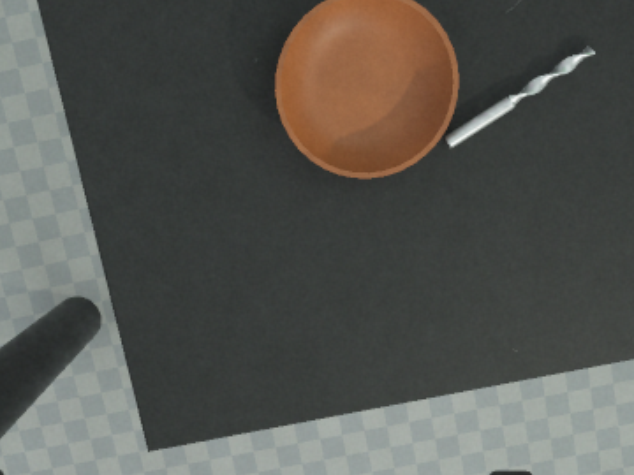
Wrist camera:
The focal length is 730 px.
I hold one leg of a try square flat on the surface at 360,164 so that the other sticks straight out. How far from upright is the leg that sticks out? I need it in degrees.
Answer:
47
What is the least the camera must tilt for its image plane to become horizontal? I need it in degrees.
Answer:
8
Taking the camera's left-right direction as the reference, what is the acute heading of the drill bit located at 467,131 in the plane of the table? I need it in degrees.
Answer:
33
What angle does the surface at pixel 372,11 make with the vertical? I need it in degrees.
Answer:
46
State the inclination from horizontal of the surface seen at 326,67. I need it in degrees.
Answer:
3
